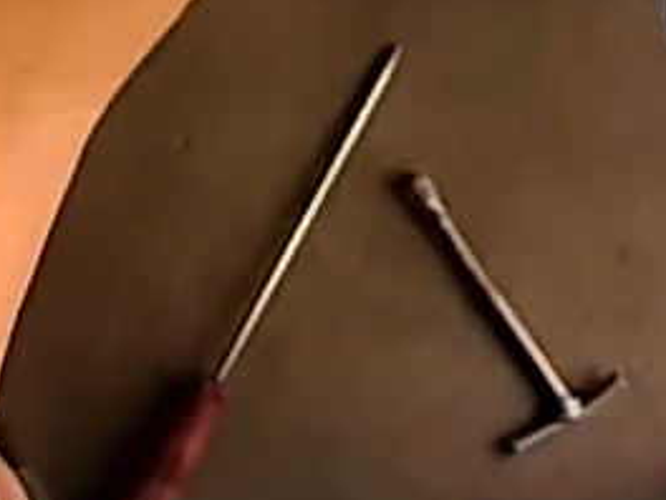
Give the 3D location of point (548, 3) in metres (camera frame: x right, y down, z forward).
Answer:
(0.119, -0.135, 0.867)

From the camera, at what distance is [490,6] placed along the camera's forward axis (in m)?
0.862

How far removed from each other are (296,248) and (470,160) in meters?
0.107

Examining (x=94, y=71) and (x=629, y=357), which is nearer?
(x=94, y=71)

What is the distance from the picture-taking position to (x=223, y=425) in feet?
2.761

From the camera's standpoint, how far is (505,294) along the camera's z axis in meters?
0.869

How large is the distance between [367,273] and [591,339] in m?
0.130

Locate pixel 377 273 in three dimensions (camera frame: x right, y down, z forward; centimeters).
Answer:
(2.4, 1.3, 85.7)

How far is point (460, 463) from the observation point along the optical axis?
2.846ft

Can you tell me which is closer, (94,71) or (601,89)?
(94,71)

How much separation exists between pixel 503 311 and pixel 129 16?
25.90 inches

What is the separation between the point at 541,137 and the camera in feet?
2.852

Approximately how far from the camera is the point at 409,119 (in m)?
0.856

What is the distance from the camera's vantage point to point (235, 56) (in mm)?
830

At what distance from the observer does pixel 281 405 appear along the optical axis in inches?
33.41

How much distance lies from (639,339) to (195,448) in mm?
249

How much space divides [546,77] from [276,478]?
262 mm

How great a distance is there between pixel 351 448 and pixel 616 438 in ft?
0.480

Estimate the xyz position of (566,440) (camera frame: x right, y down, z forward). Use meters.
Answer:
(0.127, 0.104, 0.873)

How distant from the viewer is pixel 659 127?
34.49 inches
